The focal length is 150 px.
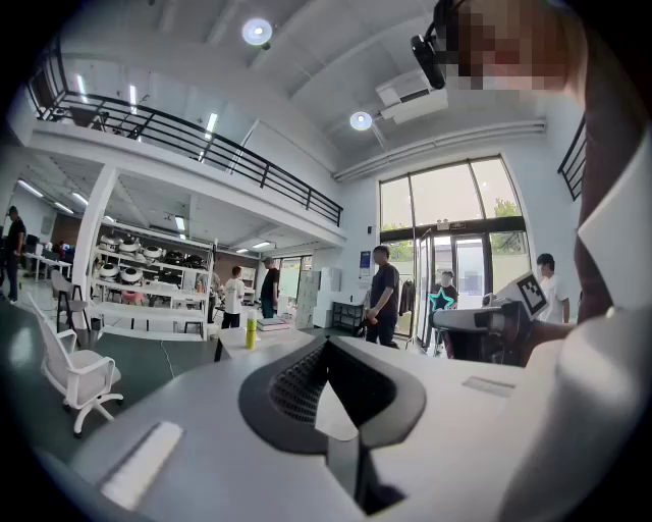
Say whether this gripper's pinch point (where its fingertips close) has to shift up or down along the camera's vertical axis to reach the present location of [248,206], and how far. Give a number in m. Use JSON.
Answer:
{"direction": "up", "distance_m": 1.047}

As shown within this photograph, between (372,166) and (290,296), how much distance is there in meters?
5.535

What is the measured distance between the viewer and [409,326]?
3.223m

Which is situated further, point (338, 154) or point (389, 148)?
point (338, 154)

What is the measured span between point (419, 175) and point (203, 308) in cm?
611.1

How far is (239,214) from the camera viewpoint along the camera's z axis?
3.411 metres

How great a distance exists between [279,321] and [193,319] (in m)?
2.018

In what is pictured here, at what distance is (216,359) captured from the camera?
0.923 meters

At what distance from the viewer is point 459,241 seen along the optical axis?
9.052 ft

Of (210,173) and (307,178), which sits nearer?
(210,173)

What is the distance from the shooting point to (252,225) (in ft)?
13.568

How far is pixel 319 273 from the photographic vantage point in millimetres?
4545

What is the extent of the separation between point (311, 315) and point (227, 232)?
4.009 metres

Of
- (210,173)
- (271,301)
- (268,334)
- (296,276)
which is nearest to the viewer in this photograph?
(268,334)

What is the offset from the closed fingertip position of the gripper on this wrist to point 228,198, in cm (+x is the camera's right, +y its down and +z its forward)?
(-169.1, -113.5, 223.0)

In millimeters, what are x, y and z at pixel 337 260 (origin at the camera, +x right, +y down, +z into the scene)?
(404, 22, 4705)

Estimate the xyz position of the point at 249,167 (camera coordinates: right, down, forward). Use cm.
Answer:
(-157.9, -193.1, 274.7)

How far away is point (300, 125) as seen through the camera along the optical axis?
3664mm

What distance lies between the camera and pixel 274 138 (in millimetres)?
3301

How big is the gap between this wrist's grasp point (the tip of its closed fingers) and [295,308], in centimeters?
598.9

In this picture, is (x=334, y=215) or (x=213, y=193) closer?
(x=213, y=193)

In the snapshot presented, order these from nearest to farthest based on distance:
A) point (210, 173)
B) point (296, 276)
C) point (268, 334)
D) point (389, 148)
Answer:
point (268, 334), point (210, 173), point (389, 148), point (296, 276)

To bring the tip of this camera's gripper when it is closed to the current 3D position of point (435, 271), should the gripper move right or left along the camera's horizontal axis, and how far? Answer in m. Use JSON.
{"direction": "right", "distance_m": 2.520}

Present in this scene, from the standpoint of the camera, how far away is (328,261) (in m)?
4.957

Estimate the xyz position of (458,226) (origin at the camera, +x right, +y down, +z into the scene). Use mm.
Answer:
(3015, -741, 2764)

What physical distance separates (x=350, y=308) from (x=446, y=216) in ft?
10.898

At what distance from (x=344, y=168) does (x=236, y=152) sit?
3.554 m
